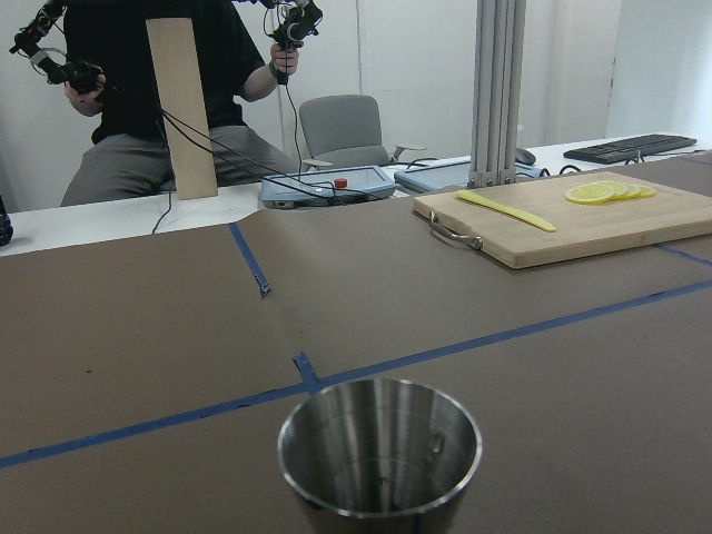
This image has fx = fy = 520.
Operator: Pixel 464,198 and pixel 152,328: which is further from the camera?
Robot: pixel 464,198
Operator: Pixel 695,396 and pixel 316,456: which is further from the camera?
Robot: pixel 695,396
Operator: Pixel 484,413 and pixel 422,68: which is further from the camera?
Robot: pixel 422,68
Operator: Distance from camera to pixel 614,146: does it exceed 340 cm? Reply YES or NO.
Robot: NO
